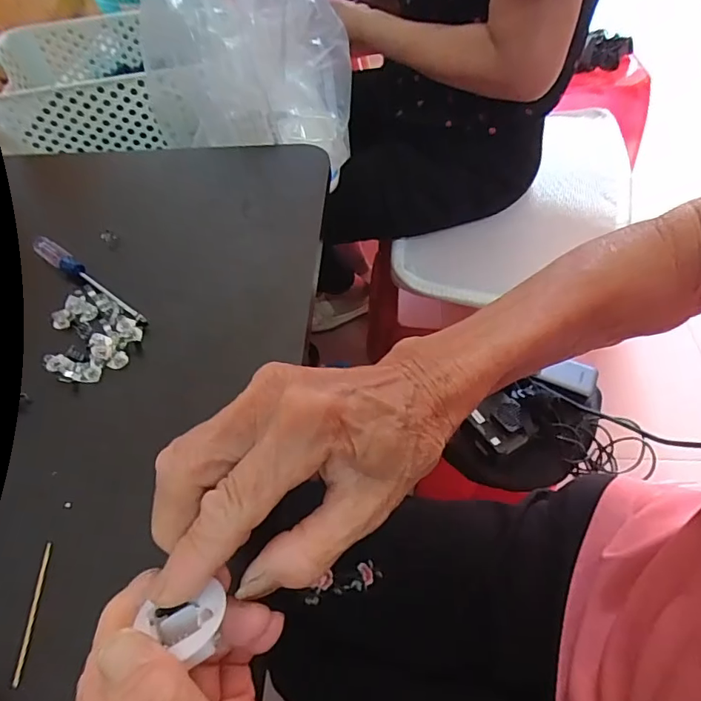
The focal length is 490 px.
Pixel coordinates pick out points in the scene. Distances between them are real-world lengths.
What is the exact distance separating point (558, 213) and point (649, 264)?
62.3 cm

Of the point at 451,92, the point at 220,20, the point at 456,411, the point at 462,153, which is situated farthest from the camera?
the point at 462,153

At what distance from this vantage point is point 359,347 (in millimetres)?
1353

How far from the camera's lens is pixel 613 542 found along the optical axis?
0.335 metres

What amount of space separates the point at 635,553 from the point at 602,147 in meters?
1.014

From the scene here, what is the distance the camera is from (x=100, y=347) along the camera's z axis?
312 mm

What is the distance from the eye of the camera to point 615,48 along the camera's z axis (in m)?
1.093

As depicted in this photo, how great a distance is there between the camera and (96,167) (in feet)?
1.653

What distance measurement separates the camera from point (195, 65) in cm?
53.1

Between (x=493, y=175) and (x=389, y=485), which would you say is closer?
(x=389, y=485)

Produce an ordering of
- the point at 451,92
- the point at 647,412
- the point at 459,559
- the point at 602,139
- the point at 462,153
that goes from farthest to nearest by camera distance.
the point at 647,412 > the point at 602,139 > the point at 462,153 > the point at 451,92 > the point at 459,559

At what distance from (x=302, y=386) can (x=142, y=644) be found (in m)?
0.097

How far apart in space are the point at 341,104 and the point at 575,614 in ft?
1.848

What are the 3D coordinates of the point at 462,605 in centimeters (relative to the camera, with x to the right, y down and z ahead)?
(8.4, 19.3, 37.3)

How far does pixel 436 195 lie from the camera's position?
87.4 cm

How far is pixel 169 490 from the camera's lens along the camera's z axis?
17.8cm

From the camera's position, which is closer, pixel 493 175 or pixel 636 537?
pixel 636 537

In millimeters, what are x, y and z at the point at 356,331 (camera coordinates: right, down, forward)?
(15, -51, 1337)

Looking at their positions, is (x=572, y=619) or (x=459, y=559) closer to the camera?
(x=572, y=619)

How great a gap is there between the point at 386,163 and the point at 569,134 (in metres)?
0.482

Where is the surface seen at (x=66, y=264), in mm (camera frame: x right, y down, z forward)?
(-205, -62, 356)

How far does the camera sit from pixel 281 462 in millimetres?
174

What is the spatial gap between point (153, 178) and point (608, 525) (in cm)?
53.4
